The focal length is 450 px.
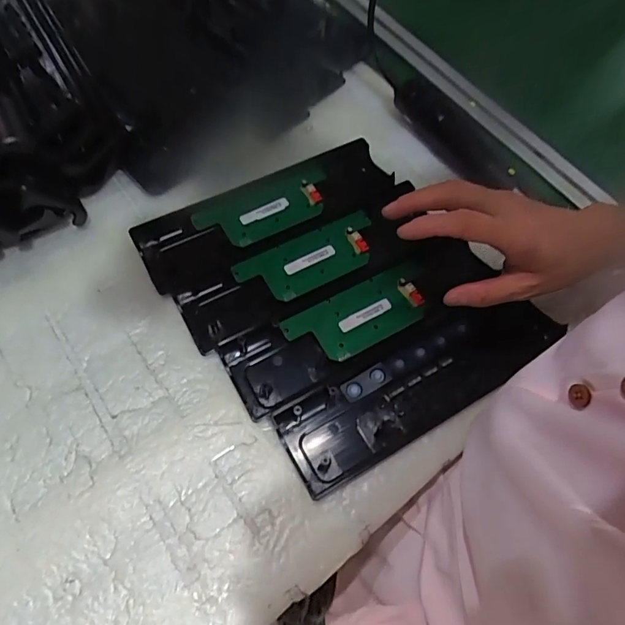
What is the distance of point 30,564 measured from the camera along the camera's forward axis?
0.985 ft

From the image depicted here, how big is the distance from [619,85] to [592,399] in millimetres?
835

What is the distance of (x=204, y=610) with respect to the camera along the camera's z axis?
0.961 ft

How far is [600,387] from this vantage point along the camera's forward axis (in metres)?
0.206

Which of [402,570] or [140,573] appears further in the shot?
[402,570]

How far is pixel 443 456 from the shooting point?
0.344m

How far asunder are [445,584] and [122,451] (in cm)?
24.2

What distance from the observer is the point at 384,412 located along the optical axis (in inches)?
13.78

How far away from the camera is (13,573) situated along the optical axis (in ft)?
0.975

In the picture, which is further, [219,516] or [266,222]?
[266,222]

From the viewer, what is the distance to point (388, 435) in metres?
0.344

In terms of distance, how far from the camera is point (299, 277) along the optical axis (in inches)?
15.63

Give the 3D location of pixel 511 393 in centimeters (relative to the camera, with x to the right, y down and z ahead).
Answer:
(11.3, 4.6, 25.5)

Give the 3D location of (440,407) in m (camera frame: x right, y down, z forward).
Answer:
(0.100, 0.074, 0.353)

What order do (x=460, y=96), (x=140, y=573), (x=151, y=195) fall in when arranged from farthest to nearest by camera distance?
(x=460, y=96) > (x=151, y=195) > (x=140, y=573)

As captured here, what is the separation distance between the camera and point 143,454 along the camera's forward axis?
0.334 m

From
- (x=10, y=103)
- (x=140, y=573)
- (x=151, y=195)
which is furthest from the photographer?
(x=151, y=195)

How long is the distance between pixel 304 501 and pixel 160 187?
313 millimetres

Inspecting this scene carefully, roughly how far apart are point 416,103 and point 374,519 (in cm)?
40.4

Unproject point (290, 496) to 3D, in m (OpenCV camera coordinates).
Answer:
(-0.016, 0.133, 0.325)

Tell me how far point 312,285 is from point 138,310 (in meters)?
0.150

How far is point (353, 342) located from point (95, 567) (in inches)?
9.48

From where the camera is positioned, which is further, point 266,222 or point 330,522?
point 266,222
